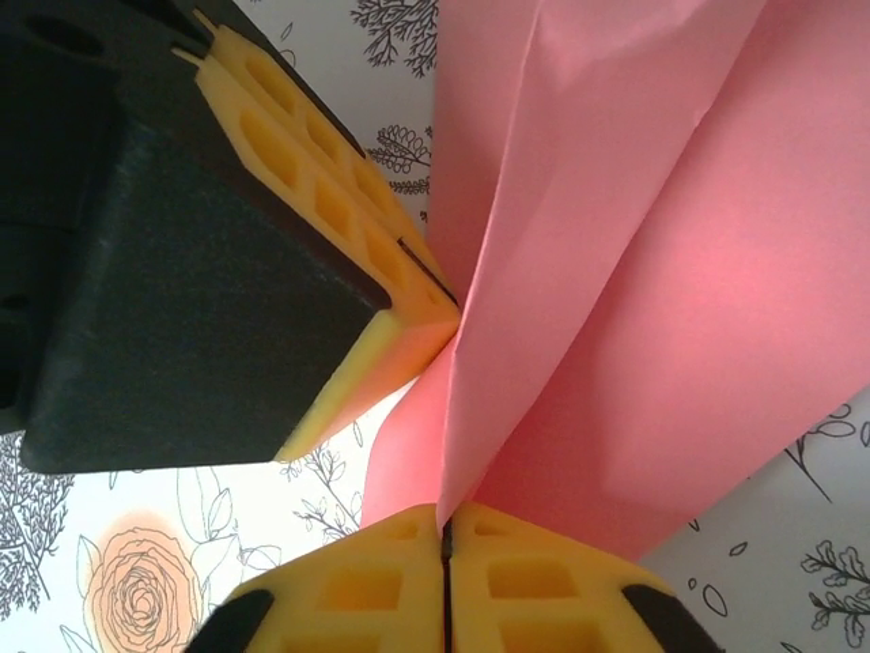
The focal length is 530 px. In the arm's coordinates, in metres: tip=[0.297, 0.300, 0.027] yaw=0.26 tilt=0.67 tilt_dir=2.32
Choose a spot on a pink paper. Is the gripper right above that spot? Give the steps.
Pink paper: at (723, 339)
Spot straight below the gripper: (468, 513)
Gap right in the picture ~ 0.048 m
Gap up in the picture ~ 0.032 m
Picture right, in the arm's axes = (cos(yaw), sin(yaw)) = (cos(0.26), sin(0.26)) = (0.966, 0.257)
Picture up, in the arm's axes = (-sin(yaw), cos(yaw)) = (-0.257, 0.966)
Move = gap right * picture right + gap up * picture up = 0.048 * (0.966, 0.257) + 0.032 * (-0.257, 0.966) = (0.038, 0.043) m
Target = tip + move = (0.297, 0.300) + (0.038, 0.043) = (0.335, 0.343) m
Length of the move = sqrt(0.038**2 + 0.043**2) = 0.057 m
Lined up (within 0.02 m)? 0.057 >= 0.02, so no
